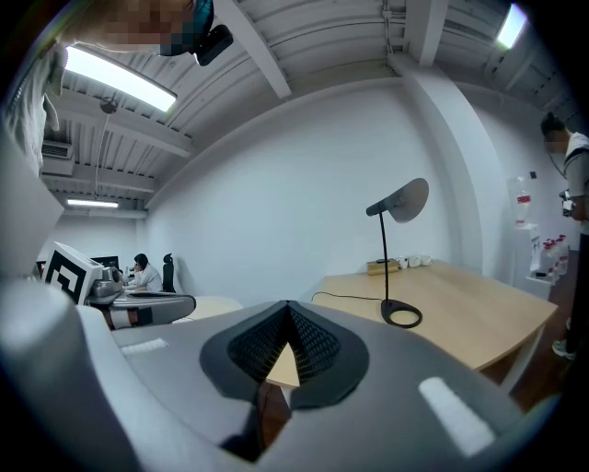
Q: Say how far pixel (x=254, y=203) is from pixel (x=215, y=289). (in m) Tell me briefly.
A: distance from pixel (x=254, y=203) to pixel (x=215, y=289) is roughly 1.31 metres
Q: Now determine: pixel (x=318, y=194) or pixel (x=215, y=289), which is farther from the camera? Tell me briefly.
A: As for pixel (x=318, y=194) and pixel (x=215, y=289), the farther away is pixel (x=215, y=289).
Q: What's the straight distance from pixel (x=318, y=194) over to pixel (x=378, y=227) (m)? Tell me briefly.
A: Measured point to point, pixel (x=318, y=194) and pixel (x=378, y=227) are 0.59 metres apart.
Q: How much distance lies between pixel (x=174, y=308) and pixel (x=243, y=323), point to point (m)? Tell me briefly.
A: The 3D distance between pixel (x=174, y=308) and pixel (x=243, y=323) comes to 0.13 metres.
Q: what is distance of pixel (x=243, y=323) to the camera
(in m) Tell me briefly.
A: In camera coordinates, pixel (x=243, y=323) has a depth of 0.07 metres.
Q: 0.069 metres — is pixel (x=174, y=308) closer than that to the camera?
A: no
Q: Which of pixel (x=378, y=227) and pixel (x=252, y=232) is at the front, depth-wise? Tell me briefly.
A: Depth-wise, of pixel (x=378, y=227) and pixel (x=252, y=232), the nearer is pixel (x=378, y=227).
Q: How far does pixel (x=254, y=203) lie from the point of view of this shot (m)? Tell me briefly.
A: The depth of pixel (x=254, y=203) is 1.46 metres.
